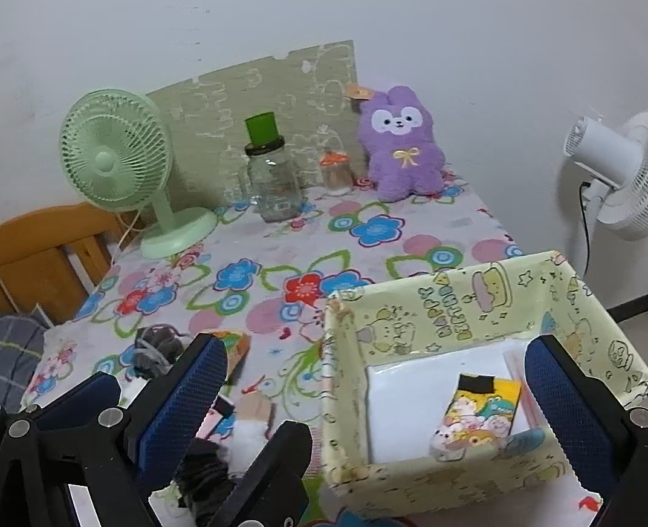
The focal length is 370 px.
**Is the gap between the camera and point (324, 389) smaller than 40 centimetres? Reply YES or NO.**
YES

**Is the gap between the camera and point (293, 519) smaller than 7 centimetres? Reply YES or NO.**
NO

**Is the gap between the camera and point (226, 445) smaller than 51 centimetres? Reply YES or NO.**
YES

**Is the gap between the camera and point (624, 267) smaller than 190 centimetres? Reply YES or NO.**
YES

